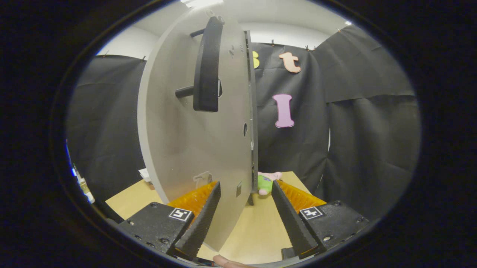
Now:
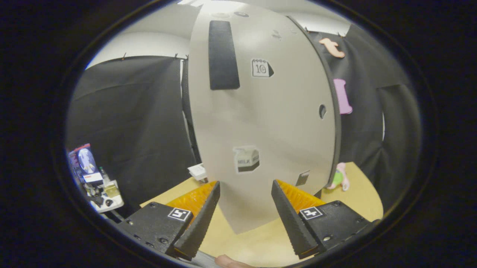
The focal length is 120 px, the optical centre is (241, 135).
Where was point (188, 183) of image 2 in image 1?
[140, 185]
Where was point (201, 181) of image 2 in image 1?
[149, 182]
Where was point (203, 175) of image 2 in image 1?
[148, 177]
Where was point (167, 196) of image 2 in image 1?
[123, 195]
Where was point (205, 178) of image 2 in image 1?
[150, 180]
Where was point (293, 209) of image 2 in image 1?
on the gripper
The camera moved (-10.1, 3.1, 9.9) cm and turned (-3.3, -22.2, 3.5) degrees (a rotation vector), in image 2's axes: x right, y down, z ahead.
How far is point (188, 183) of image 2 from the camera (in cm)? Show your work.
Same point in image 1: (140, 185)
Lens distortion: too large to triangulate
Depth by eye ≈ 69.8 cm
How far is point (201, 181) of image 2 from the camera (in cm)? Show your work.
Same point in image 1: (149, 182)
Lens distortion: too large to triangulate
Depth by eye ≈ 65.8 cm
